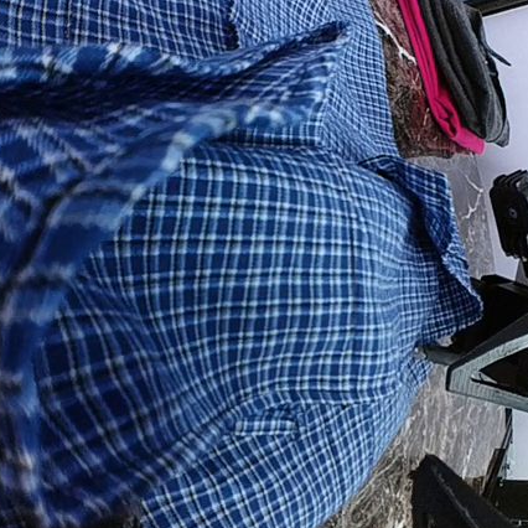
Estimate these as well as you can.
For the fingers to line up with the cloth near 170,262, the hand should shift 0.03m to the left.
To be level with the cloth near 170,262, the gripper must still advance 0.04m.
In the eye-in-hand camera, the up/down gap between the gripper's aim and the cloth near 170,262 is 0.04m up.
